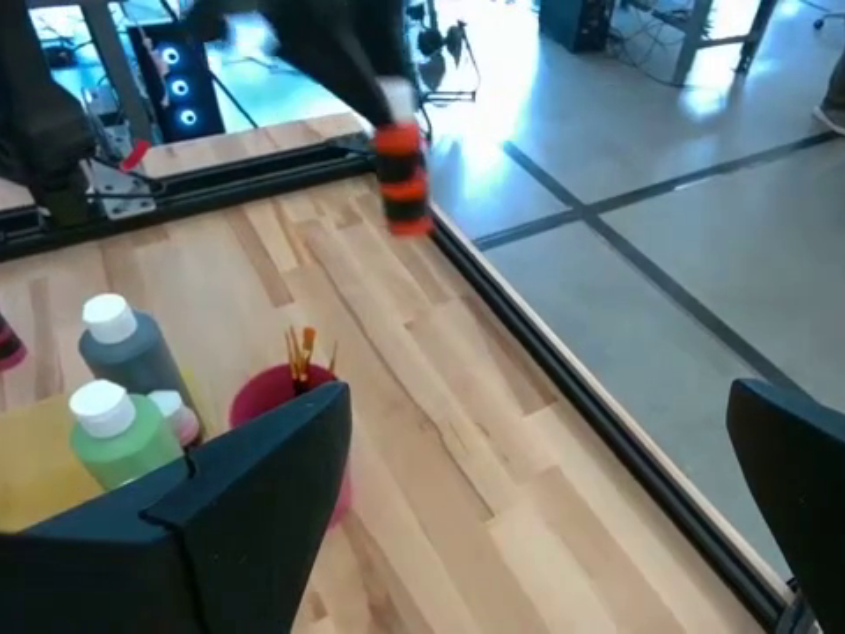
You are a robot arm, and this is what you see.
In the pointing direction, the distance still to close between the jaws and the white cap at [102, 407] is 18.7 centimetres.
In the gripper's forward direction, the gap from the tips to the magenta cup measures 25.6 centimetres.
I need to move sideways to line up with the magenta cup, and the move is 17.3 centimetres left.
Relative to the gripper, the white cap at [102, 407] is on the left.
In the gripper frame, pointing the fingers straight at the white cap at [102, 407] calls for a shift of 23.6 centimetres left and 10.8 centimetres down.
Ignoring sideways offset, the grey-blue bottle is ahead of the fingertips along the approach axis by 25.3 centimetres.
